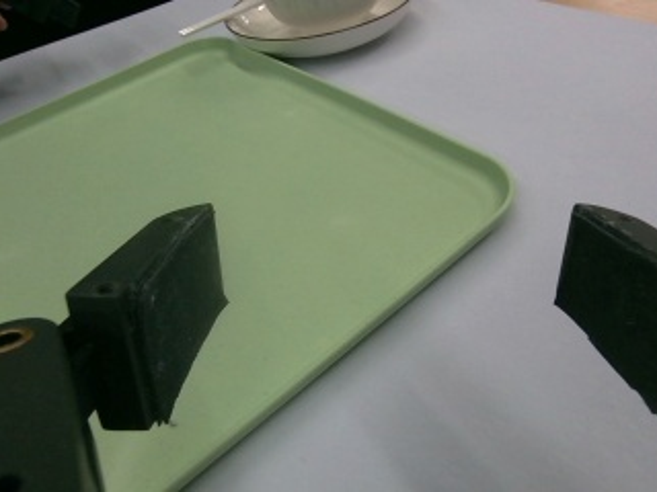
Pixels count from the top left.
Q1. Report the depth value at point (426, 288). Tell me briefly.
A1. Point (426, 288) is at a depth of 0.206 m.

Q2. How far is it from point (196, 374) over to point (319, 288)? Tell me briefly.
A2. Going straight from point (196, 374) to point (319, 288) covers 0.066 m.

Q3. How much extra distance from the camera does point (124, 195) have compared with point (319, 288)? Tell me briefly.
A3. Point (124, 195) sits deeper in the scene than point (319, 288), by 0.089 m.

Q4. Distance of point (196, 374) from the lens? Tell me briefly.
A4. In camera coordinates, point (196, 374) has a depth of 0.200 m.

Q5. does point (360, 421) exceed 0.1 m in distance from the camera
Return a boolean.
A5. true

Q6. Point (413, 283) closer than point (306, 25)? Return a boolean.
A6. true

Q7. Measure the straight-line distance from point (360, 421) to point (306, 25). Tell me briefly.
A7. The distance of point (360, 421) from point (306, 25) is about 0.355 m.

